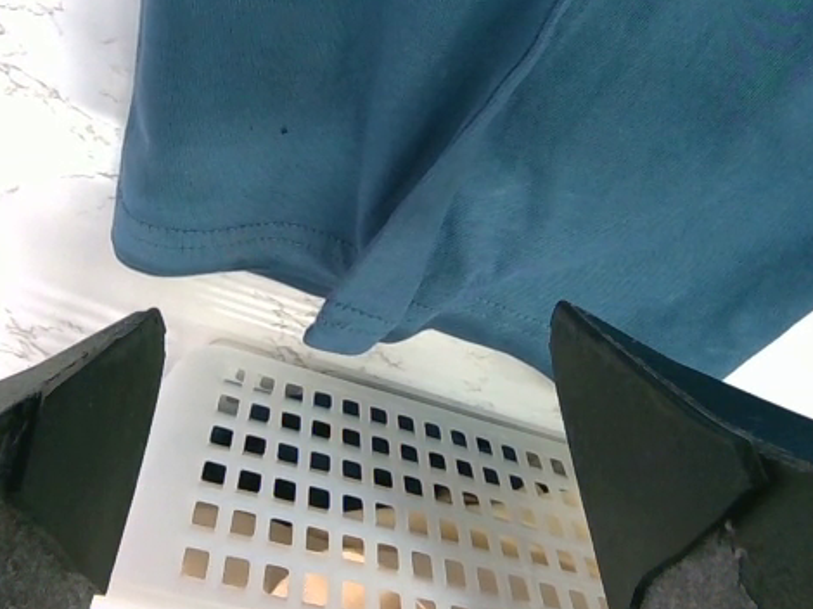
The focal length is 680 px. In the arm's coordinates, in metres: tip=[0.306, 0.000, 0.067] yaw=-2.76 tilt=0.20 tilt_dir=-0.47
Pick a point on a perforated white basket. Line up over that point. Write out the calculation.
Perforated white basket: at (313, 509)
Going straight down, the gripper lands at: (367, 248)
Gap right in the image ≈ -0.012 m
Gap up in the image ≈ -0.074 m
Image right, in the arm's axes = (cos(yaw), sin(yaw)) = (cos(-2.76), sin(-2.76)) = (-0.928, -0.372)
Image up, in the arm's axes = (-sin(yaw), cos(yaw)) = (0.372, -0.928)
Move = gap right × image right + gap up × image up = -0.012 × (-0.928, -0.372) + (-0.074) × (0.372, -0.928) = (-0.016, 0.073) m
New position = tip + move = (0.306, 0.000) + (-0.016, 0.073) = (0.290, 0.073) m
Length of the move = √((-0.016)² + 0.073²) = 0.075 m
Lined up before moving (within 0.02 m)? 0.075 ≥ 0.02, so no
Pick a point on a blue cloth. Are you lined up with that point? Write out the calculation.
Blue cloth: at (476, 73)
Going straight down, the gripper lands at: (367, 248)
Gap right in the image ≈ 0.023 m
Gap up in the image ≈ 0.036 m
Image right, in the arm's axes = (cos(yaw), sin(yaw)) = (cos(-2.76), sin(-2.76)) = (-0.928, -0.372)
Image up, in the arm's axes = (-sin(yaw), cos(yaw)) = (0.372, -0.928)
Move = gap right × image right + gap up × image up = 0.023 × (-0.928, -0.372) + 0.036 × (0.372, -0.928) = (-0.008, -0.042) m
New position = tip + move = (0.306, 0.000) + (-0.008, -0.042) = (0.298, -0.042) m
Length of the move = √((-0.008)² + (-0.042)²) = 0.043 m
Lined up (within 0.02 m)? 0.043 ≥ 0.02, so no
